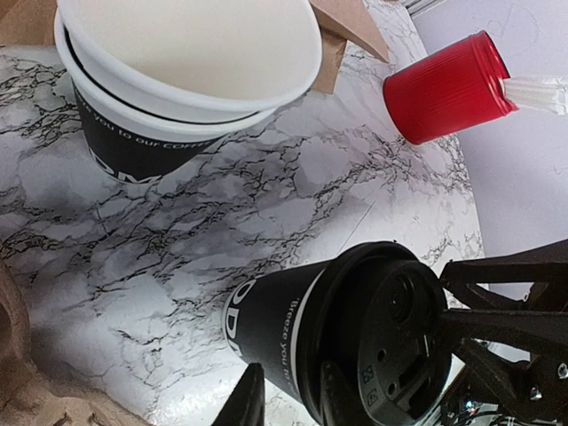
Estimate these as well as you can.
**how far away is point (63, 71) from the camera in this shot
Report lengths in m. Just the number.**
0.14

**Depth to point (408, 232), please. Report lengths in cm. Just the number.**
33

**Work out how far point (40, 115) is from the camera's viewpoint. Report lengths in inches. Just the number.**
5

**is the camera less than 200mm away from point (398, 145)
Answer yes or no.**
No.

